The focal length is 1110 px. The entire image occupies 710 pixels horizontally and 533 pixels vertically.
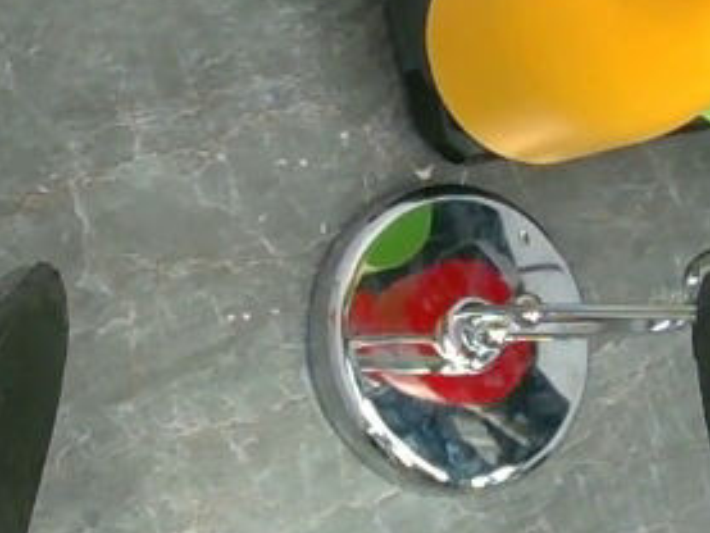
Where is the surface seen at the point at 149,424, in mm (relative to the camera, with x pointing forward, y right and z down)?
(470, -84, 64)

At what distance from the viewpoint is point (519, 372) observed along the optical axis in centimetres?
53.1

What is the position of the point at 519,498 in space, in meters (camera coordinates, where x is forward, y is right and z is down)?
(0.542, 0.079, 0.110)

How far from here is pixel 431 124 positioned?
0.529 metres

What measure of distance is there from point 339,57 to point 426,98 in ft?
0.156

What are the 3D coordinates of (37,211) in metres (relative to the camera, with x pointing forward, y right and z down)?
(0.461, -0.130, -0.023)

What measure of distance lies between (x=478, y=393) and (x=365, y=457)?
60 mm

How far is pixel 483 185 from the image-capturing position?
0.560 meters

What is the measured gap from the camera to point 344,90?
533 mm

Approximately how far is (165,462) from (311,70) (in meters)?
0.192

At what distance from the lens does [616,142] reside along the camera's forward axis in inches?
12.62

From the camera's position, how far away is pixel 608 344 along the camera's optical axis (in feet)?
1.902

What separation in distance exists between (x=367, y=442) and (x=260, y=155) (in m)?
0.138

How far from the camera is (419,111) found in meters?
0.537

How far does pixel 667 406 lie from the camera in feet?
1.937

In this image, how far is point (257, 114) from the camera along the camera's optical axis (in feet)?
1.676
